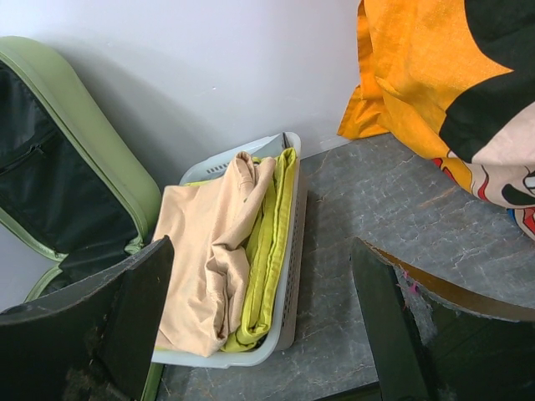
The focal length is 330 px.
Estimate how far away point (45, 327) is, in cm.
6.3
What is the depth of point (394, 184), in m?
0.490
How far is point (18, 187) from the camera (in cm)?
64.7
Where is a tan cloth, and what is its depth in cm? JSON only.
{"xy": [206, 219], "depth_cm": 49.5}
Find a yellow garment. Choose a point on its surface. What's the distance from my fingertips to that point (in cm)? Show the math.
Where the fingertips would meet: at (261, 246), depth ≈ 14.9 cm
Yellow garment: at (266, 246), depth ≈ 39.8 cm
Forward = object depth − fingertip depth = 39.8 − 14.9 = 24.9 cm
Right of the fingertips ≈ 0.2 cm
Down from the fingertips ≈ 3.4 cm
Distance = √(forward² + right² + down²) = √(24.9² + 0.2² + 3.4²) = 25.1 cm
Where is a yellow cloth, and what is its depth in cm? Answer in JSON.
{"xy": [446, 64], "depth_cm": 29.0}
